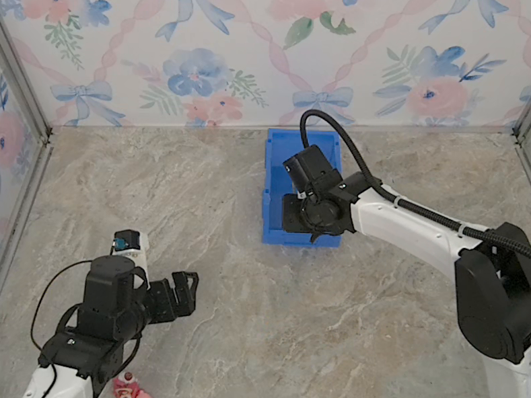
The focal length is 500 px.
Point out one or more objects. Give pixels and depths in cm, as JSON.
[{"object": "white blue bottle", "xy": [128, 243], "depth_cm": 74.3}, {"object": "pink toy shoe", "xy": [125, 388], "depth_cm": 80.6}]
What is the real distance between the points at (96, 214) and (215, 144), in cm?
31.6
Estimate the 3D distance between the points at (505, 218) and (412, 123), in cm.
32.4
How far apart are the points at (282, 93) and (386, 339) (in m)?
0.59
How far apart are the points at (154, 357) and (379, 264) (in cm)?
46.3
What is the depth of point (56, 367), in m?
0.57
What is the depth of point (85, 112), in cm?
122.8
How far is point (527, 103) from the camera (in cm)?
119.7
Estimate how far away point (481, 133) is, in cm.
122.3
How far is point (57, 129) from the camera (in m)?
1.24
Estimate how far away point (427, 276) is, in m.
0.98
